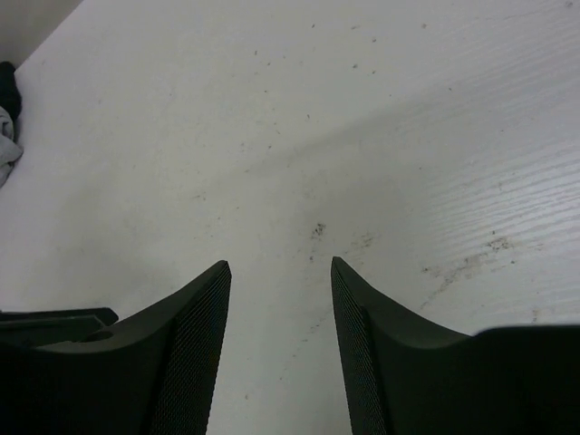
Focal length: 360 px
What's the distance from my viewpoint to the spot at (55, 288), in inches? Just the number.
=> 15.1
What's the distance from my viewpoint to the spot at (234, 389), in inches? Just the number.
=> 9.1
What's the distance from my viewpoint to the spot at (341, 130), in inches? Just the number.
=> 8.9
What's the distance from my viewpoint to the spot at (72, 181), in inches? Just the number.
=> 16.1
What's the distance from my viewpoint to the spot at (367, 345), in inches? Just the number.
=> 3.0
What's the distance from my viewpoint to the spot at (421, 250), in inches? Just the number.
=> 7.3
